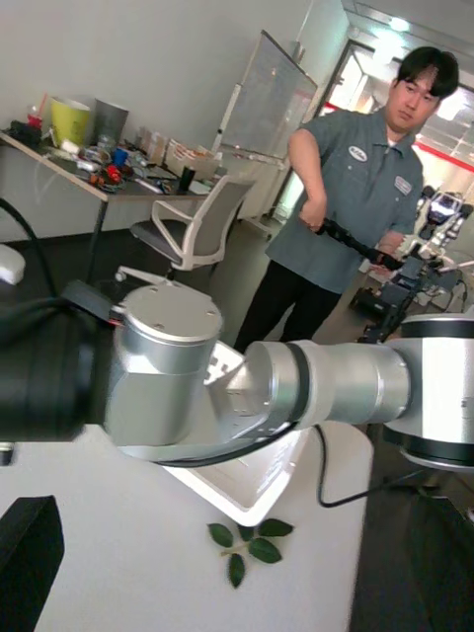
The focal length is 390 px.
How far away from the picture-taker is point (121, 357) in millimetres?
238

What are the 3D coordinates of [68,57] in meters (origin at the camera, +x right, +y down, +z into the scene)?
(-0.888, -1.383, 2.046)

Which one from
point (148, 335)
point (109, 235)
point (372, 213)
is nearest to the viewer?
point (148, 335)

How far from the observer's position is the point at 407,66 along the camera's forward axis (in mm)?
1228

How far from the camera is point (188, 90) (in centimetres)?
300.4

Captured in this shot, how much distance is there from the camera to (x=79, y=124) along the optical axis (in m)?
2.145

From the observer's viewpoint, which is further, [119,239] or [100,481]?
[119,239]

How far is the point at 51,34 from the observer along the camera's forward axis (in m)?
1.903

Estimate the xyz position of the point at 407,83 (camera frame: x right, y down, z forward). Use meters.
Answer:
(0.556, -0.752, 1.235)

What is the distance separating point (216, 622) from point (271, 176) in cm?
515.8

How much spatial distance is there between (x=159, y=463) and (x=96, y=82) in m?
2.601

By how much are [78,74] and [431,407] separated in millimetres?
2547

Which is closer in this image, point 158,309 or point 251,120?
point 158,309

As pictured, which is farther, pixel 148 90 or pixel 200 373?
pixel 148 90

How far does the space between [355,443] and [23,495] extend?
0.703m

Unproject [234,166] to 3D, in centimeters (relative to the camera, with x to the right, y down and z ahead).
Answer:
(-0.4, -157.8, 406.5)

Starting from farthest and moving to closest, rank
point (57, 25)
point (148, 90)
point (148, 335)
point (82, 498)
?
1. point (148, 90)
2. point (57, 25)
3. point (82, 498)
4. point (148, 335)

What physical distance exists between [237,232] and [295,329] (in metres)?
3.443

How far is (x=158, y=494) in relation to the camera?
60.3 centimetres

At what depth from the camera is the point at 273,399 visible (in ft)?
0.939

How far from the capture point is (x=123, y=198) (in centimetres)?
190.9

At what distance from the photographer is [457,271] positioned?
1.097 meters

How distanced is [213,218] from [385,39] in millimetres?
4763
